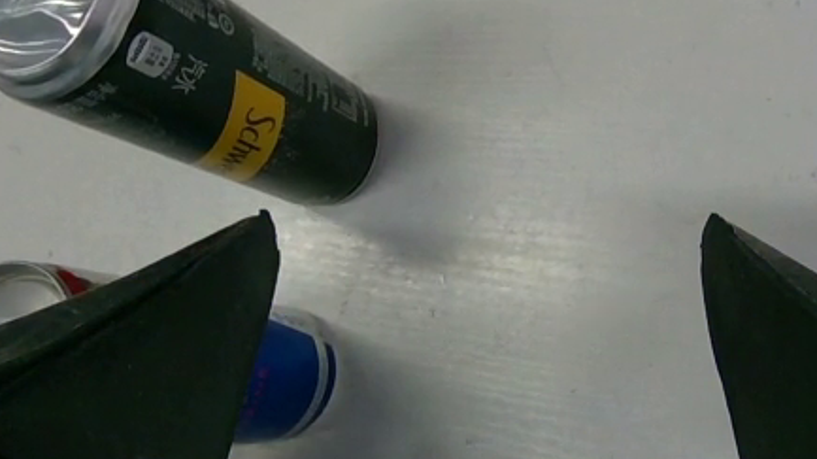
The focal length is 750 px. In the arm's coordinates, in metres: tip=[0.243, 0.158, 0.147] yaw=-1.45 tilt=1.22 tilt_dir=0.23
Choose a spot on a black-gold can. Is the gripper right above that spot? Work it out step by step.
Black-gold can: at (100, 33)
Spot straight below the gripper: (609, 313)
Offset right in the image ≈ -0.102 m
Offset up in the image ≈ 0.058 m
Image right, in the arm's axes = (cos(yaw), sin(yaw)) = (cos(-1.45), sin(-1.45)) = (0.121, -0.993)
Image up, in the arm's axes = (-sin(yaw), cos(yaw)) = (0.993, 0.121)
Move = offset right · image right + offset up · image up = -0.102 · (0.121, -0.993) + 0.058 · (0.993, 0.121) = (0.045, 0.108) m
Target = tip + move = (0.243, 0.158) + (0.045, 0.108) = (0.288, 0.266) m
Distance to move = √(0.045² + 0.108²) = 0.117 m
Lined up (within 0.02 m)? 0.117 ≥ 0.02, so no
